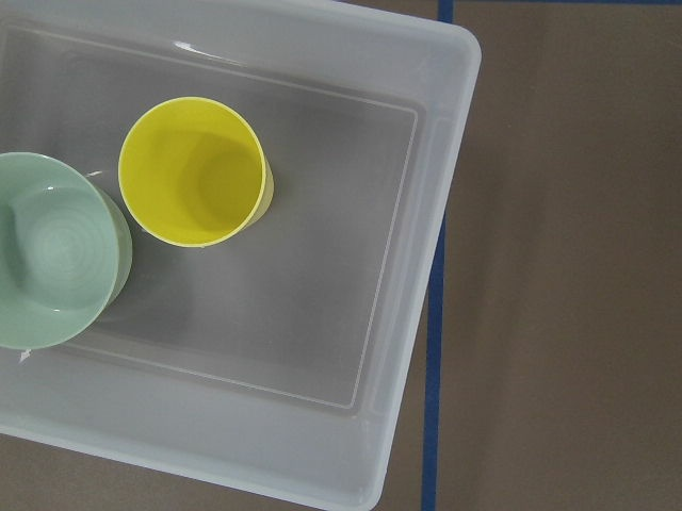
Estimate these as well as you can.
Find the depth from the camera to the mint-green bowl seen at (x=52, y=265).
34.7 cm
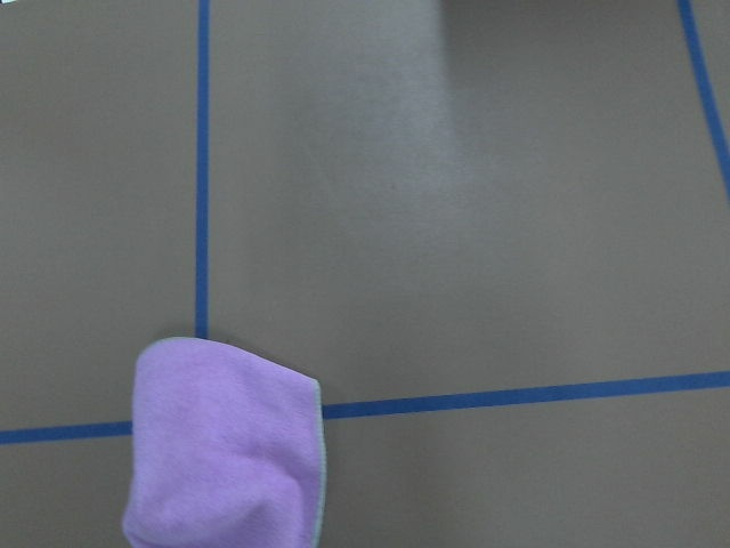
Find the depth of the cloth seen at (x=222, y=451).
34.7 cm
